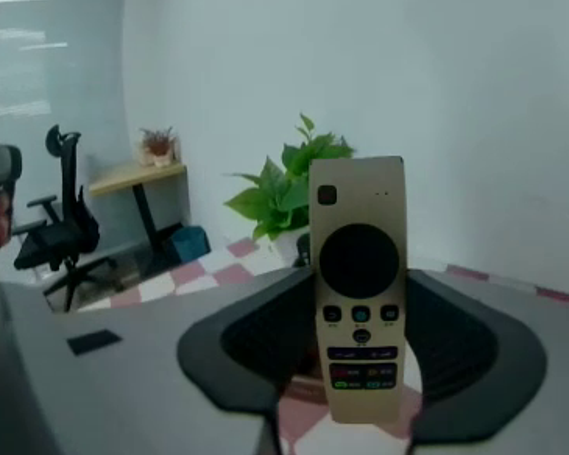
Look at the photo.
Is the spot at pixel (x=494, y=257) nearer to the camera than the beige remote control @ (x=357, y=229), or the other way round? The beige remote control @ (x=357, y=229), by the look of it.
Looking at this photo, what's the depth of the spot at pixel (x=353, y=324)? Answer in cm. Roughly 12.1 cm.
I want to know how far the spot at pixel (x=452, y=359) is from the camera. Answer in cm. Looks like 7.5 cm.
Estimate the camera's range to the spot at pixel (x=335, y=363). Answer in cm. Roughly 13.0 cm.
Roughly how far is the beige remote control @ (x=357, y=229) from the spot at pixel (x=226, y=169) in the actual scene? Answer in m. It comes to 0.978 m.
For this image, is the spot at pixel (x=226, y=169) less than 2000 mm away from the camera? Yes
